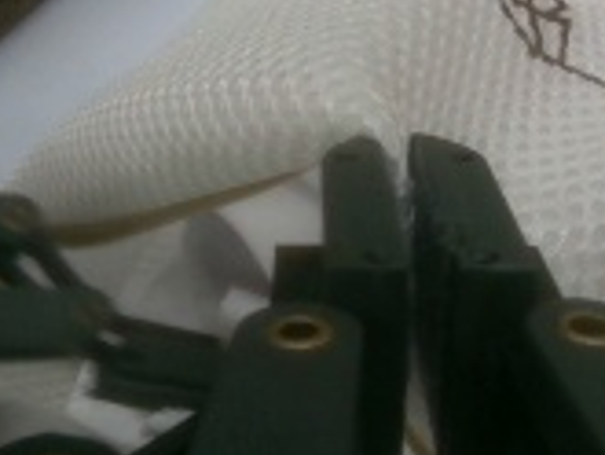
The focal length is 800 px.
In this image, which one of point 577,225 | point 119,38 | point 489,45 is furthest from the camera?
point 119,38

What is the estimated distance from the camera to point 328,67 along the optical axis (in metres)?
0.13

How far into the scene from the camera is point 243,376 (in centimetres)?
6.4

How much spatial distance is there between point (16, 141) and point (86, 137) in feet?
0.45

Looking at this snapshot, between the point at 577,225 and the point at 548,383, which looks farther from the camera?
the point at 577,225

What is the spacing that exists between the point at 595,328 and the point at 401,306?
18 millimetres

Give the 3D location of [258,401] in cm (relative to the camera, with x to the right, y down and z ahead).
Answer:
(-0.3, 1.3, 6.2)

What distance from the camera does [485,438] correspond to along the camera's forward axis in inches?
3.08

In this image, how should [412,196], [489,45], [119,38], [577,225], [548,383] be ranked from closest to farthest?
[548,383] → [412,196] → [577,225] → [489,45] → [119,38]

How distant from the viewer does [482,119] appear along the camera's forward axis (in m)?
0.14

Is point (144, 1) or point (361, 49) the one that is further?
point (144, 1)

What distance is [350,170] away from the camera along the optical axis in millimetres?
97

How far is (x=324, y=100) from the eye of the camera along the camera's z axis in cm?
11.9

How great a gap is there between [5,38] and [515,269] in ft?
0.88

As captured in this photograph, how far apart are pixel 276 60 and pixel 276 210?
25mm

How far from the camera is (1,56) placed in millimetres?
293

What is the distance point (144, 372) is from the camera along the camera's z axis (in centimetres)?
14.0

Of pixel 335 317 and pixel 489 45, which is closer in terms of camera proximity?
pixel 335 317

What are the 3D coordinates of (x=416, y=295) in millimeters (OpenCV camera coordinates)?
(13, 7, 90)

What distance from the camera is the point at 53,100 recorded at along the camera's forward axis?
0.926 feet

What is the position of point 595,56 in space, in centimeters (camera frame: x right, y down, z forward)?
(6.1, -3.5, 16.1)

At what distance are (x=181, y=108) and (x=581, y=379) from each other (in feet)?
0.28

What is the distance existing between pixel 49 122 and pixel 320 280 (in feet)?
0.72
